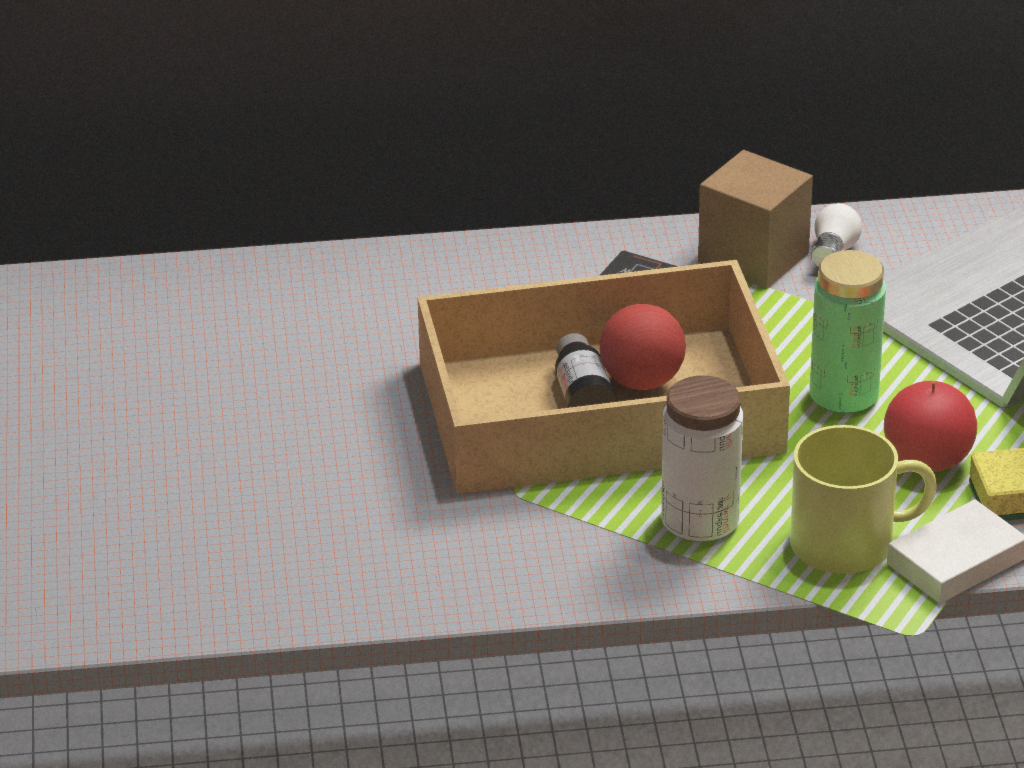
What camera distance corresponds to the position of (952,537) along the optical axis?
292.8 centimetres

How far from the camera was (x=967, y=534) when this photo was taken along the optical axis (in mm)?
2931

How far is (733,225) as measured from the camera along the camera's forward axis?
10.671 feet

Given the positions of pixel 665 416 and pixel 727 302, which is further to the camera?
pixel 727 302

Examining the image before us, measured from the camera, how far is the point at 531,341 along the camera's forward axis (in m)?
3.180

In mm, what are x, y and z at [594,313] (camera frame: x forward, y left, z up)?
(3174, -76, 65)

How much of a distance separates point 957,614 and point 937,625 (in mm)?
1001

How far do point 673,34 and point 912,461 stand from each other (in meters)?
0.715

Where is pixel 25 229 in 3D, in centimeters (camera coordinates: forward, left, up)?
(351.9, 50.0, 15.9)

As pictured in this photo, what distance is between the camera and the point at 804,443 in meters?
2.929

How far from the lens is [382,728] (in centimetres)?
378.4

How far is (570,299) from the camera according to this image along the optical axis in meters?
3.160

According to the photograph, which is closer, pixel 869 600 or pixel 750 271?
pixel 869 600

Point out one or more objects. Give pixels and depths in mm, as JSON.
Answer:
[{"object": "mug", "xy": [849, 498], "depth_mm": 2879}, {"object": "bulb", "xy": [835, 231], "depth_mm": 3284}]

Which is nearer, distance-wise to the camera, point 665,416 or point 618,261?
point 665,416

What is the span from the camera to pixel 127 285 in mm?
3288

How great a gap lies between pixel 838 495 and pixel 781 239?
0.443 meters

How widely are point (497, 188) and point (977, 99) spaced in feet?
1.664
